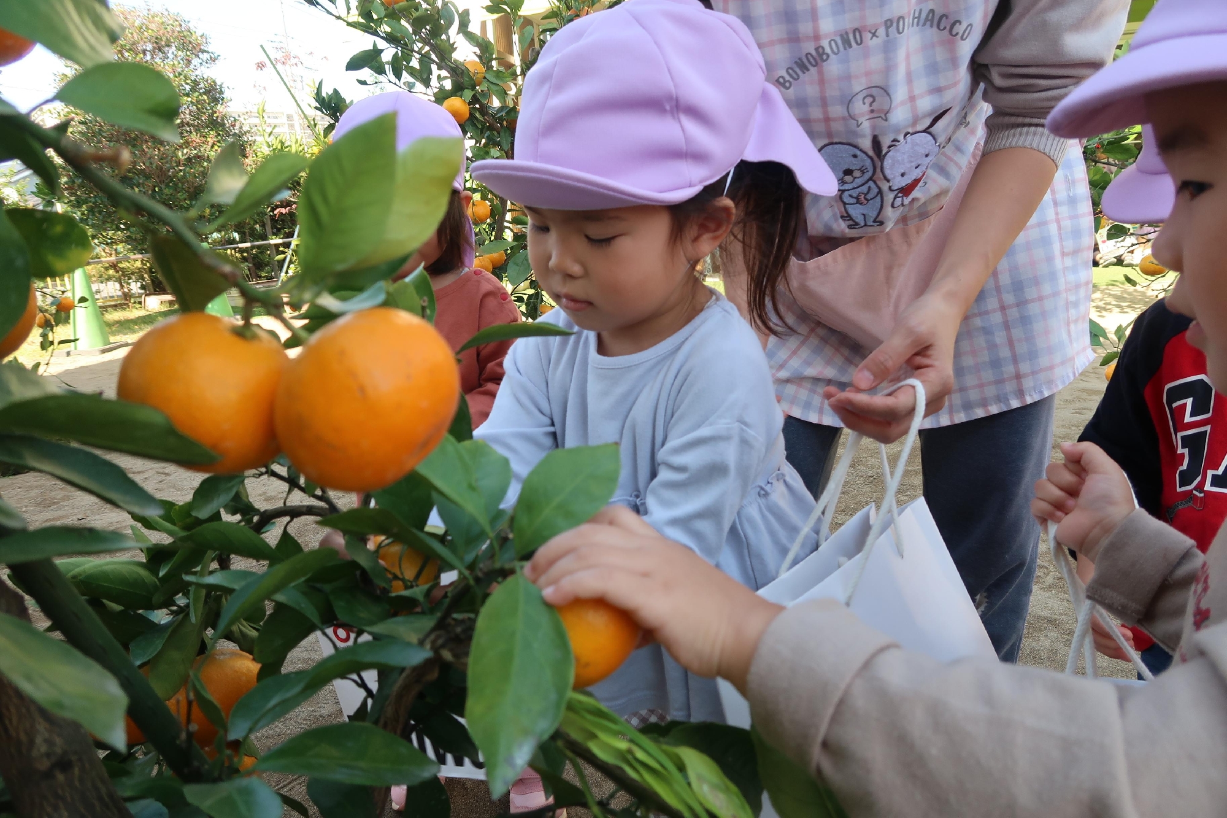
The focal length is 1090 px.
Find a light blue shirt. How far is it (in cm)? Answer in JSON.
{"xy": [665, 461], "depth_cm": 85.0}
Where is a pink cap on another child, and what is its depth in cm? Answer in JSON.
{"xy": [410, 131], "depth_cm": 109.4}
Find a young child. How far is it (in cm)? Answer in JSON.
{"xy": [449, 253], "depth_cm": 146.0}
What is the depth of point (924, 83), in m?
0.967
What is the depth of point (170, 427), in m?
0.424
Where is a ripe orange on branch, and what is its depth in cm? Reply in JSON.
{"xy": [367, 398], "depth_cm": 42.1}
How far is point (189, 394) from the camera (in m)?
0.430
